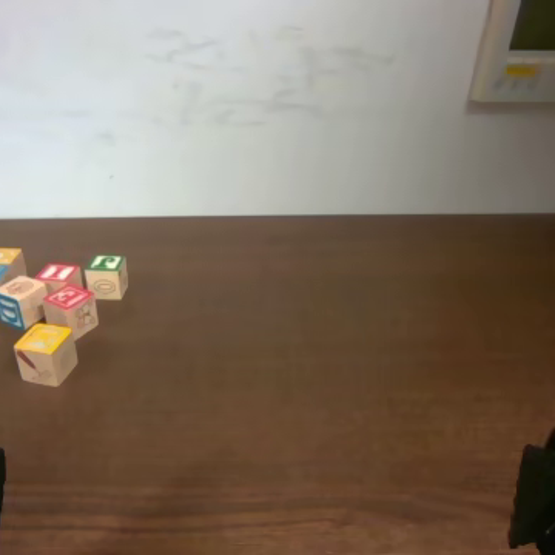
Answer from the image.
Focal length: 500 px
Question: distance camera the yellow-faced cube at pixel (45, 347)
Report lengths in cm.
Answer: 34.9 cm, roughly.

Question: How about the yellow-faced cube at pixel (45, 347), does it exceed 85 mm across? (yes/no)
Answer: No.

